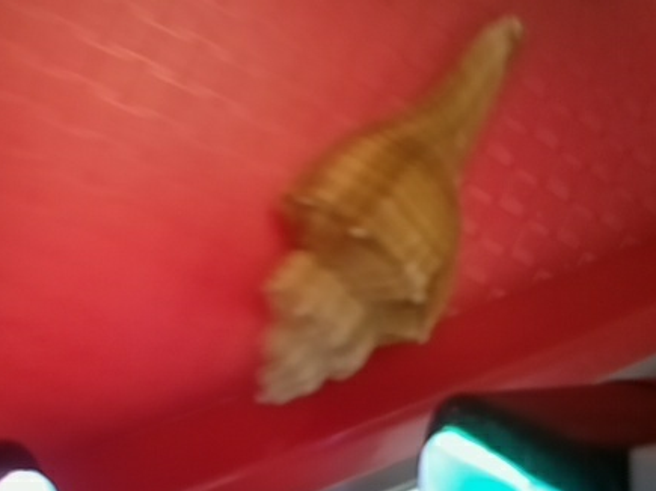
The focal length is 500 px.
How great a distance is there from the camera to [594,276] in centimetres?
11.5

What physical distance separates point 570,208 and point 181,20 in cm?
9.2

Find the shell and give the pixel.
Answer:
(370,238)

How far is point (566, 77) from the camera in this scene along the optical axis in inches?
4.57

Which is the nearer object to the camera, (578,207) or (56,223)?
(56,223)

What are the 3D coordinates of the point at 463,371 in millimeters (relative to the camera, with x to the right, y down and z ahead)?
(27, 24, 99)

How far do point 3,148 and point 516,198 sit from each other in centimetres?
10.6

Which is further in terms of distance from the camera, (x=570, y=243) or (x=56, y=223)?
(x=570, y=243)

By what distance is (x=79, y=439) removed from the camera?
0.315 feet

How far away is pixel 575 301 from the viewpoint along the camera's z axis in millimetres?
110

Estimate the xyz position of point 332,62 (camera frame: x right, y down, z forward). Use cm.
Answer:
(0.1, -3.7, 10.5)

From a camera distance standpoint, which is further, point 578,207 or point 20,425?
point 578,207

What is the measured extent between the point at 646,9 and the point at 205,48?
0.101 meters

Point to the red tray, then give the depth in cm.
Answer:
(17, 155), 9.0 cm

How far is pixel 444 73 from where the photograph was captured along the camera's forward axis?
0.361 feet

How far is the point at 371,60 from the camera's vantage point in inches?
4.23

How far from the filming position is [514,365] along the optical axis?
0.324ft

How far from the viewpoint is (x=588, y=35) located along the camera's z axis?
0.384 ft

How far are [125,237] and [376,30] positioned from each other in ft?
0.217
